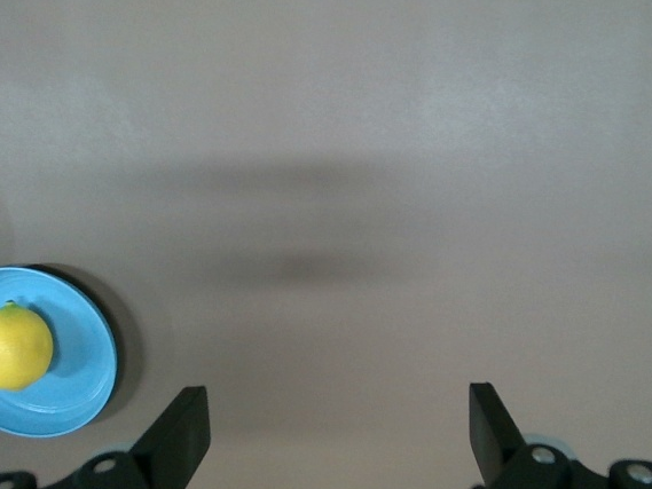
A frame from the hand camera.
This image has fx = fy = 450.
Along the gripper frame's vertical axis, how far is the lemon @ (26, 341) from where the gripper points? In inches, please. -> Down: 3.5 inches
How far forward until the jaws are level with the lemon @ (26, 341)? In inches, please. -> 10.9 inches
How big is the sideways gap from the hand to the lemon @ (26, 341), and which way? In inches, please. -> Left: 13.2 inches
